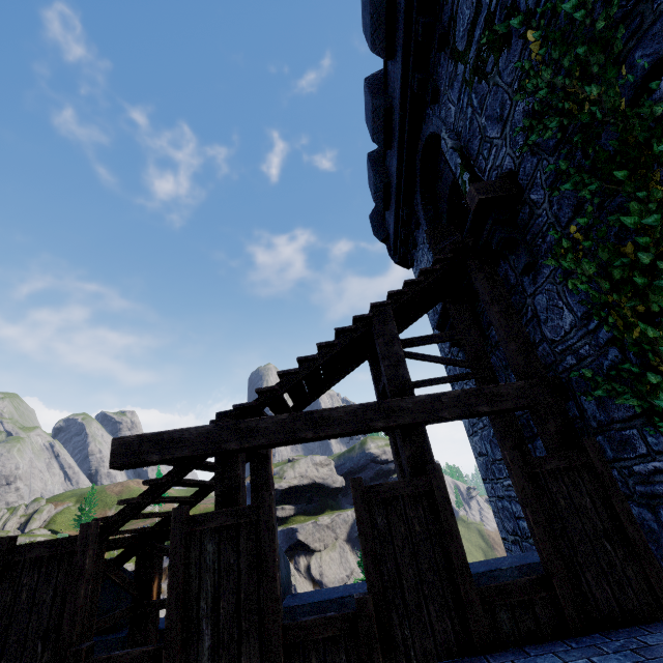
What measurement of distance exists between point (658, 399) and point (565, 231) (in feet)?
7.28

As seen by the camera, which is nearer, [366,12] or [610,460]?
[610,460]

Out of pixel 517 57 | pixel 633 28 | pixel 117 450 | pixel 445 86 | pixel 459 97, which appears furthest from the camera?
pixel 445 86

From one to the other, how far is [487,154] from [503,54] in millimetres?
1385

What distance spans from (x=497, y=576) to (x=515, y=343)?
13.8 feet

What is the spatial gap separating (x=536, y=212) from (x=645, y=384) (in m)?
2.68

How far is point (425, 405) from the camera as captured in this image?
4.68 meters

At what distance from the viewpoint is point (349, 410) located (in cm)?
460

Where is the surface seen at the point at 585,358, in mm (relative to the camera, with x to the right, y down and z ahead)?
(3344, 361, 4359)

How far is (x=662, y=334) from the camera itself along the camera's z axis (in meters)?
3.08

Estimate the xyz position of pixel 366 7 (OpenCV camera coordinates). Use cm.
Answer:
(87, -813, 832)

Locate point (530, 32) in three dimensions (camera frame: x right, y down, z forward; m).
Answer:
(2.45, -3.67, 4.07)

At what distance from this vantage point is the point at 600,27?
3.19m

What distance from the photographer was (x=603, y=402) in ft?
13.8

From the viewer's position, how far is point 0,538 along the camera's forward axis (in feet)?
12.4

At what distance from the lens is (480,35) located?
17.5 ft

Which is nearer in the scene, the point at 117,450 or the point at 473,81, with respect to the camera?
the point at 117,450

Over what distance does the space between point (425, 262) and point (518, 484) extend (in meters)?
8.48

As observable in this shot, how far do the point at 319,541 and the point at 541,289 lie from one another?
76.8m

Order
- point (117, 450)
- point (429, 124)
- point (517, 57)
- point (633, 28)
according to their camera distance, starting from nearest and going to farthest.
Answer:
point (633, 28) < point (117, 450) < point (517, 57) < point (429, 124)

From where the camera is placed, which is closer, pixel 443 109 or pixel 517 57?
pixel 517 57

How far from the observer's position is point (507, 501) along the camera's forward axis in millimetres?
8078

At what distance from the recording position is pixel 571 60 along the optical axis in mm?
3557
